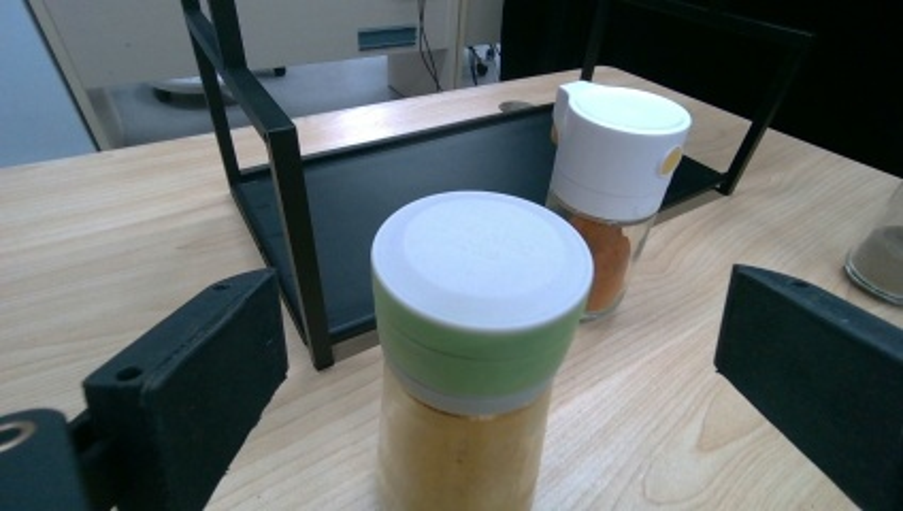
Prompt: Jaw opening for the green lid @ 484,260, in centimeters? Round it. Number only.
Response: 5

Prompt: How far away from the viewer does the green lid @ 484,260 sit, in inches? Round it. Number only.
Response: 5

